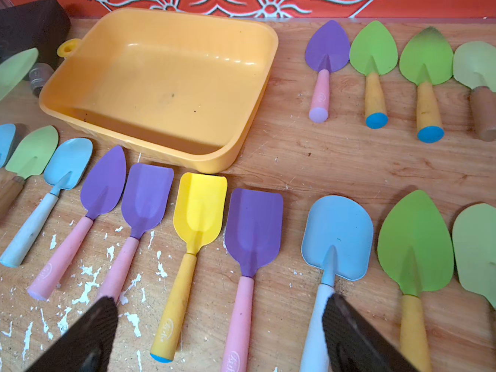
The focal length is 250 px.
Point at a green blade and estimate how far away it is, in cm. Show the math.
Pixel: (373, 51)
Opposite edges: (354, 68), (392, 36)
Size in pixels = sqrt((392 - 354)**2 + (68 - 36)**2) = 50 px
Actual size ~ 8.1 cm
Distance from the camera = focal length * actual size / size in pixels = 250 * 8.1 / 50 = 40.5 cm
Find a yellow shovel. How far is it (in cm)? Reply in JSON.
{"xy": [202, 189], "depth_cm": 34.9}
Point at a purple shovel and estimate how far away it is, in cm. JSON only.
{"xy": [328, 45], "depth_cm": 43.7}
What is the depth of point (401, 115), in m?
0.36
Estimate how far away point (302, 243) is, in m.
0.31
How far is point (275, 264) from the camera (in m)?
0.30
